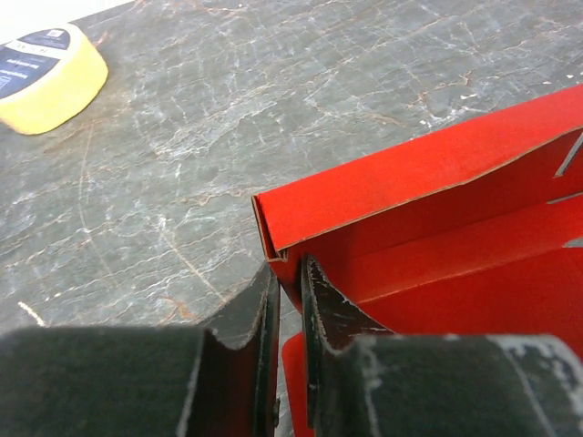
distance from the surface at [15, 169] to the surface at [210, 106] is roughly 7.0 inches
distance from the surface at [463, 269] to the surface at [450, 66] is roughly 5.9 inches
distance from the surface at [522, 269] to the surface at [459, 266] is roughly 1.1 inches
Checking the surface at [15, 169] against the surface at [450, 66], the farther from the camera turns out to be the surface at [15, 169].
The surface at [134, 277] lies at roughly 8.3 inches from the camera.
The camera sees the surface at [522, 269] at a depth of 6.3 inches.
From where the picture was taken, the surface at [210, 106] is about 10.9 inches away.
